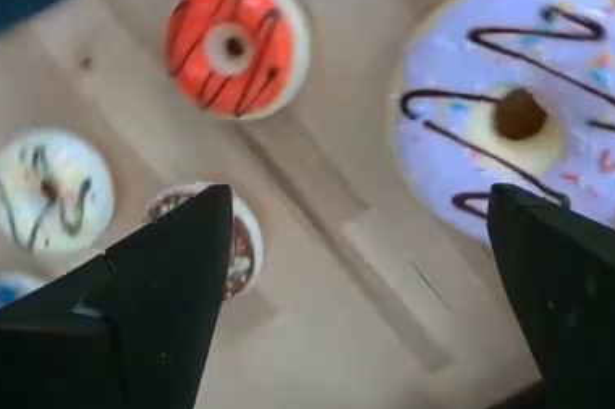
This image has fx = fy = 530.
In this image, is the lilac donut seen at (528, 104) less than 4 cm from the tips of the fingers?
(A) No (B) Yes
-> A
